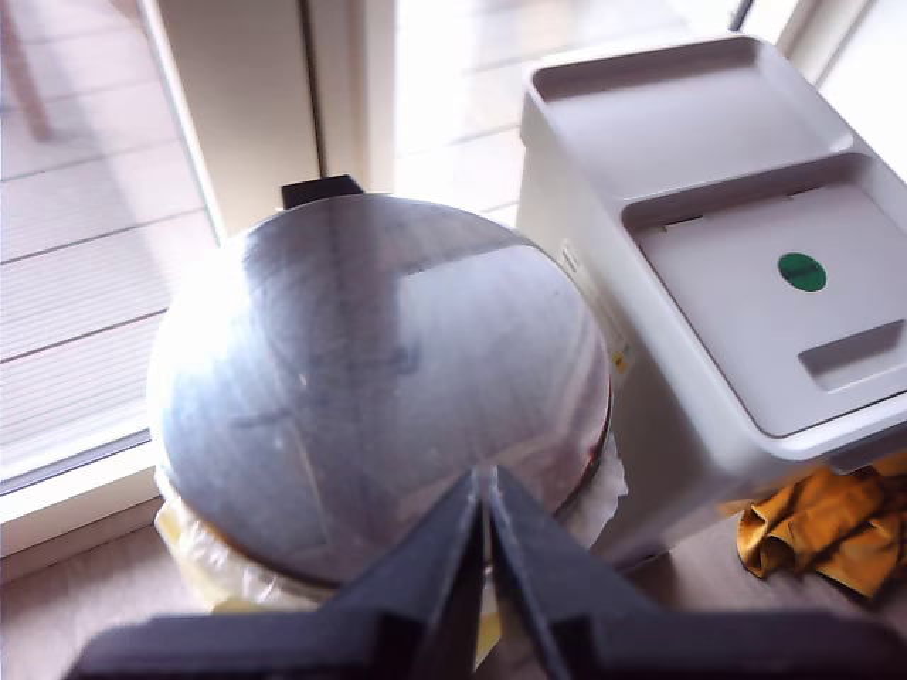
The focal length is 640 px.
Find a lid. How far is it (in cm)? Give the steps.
Pixel: (366, 347)
Edge pixels: (164, 448), (585, 303)
Span in the image = √((585 − 164)² + (448 − 303)²) = 445 px
Real span ≈ 27.7 cm
Depth = focal length × real span ÷ span in the image = 640 × 27.7 ÷ 445 = 39.8 cm
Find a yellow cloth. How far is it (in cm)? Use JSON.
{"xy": [836, 524], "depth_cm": 106.6}
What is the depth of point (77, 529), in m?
0.987
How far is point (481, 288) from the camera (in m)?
0.440
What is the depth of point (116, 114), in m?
0.534
